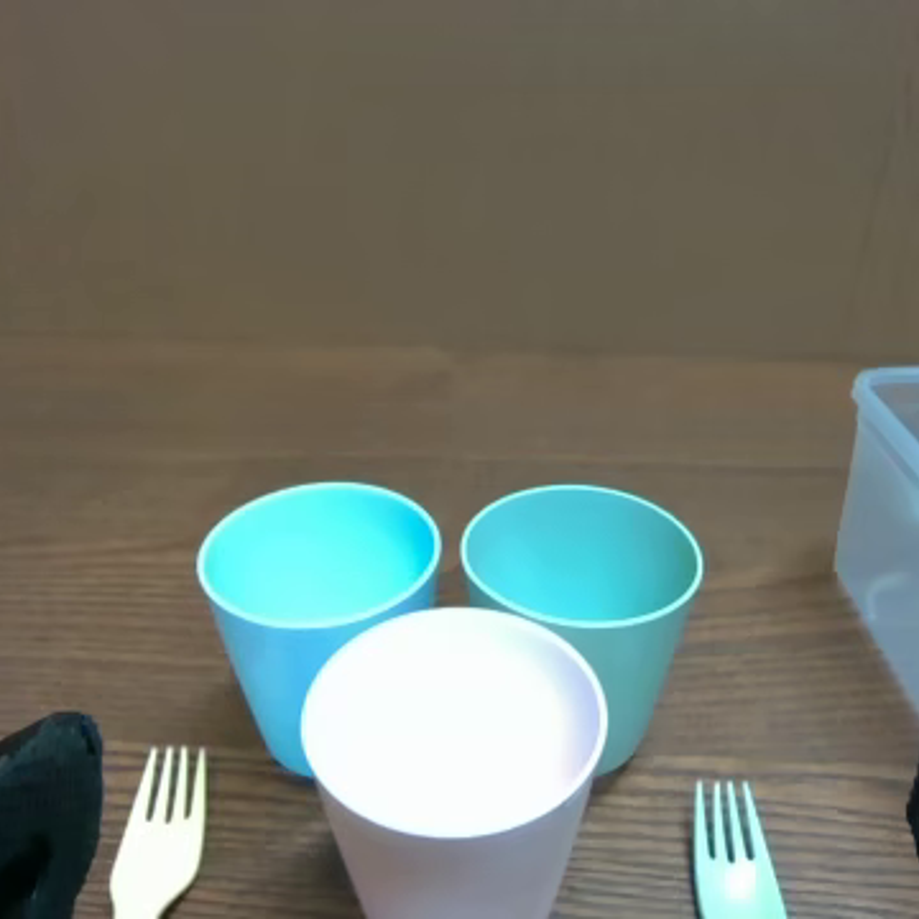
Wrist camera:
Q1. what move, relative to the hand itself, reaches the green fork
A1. 6.9 cm to the right, 15.7 cm down, 10.4 cm forward.

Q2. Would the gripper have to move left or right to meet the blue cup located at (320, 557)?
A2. Left.

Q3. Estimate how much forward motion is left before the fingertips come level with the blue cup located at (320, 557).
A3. 18.5 cm.

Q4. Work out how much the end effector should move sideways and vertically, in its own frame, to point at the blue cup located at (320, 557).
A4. 7.0 cm to the left, 9.2 cm down.

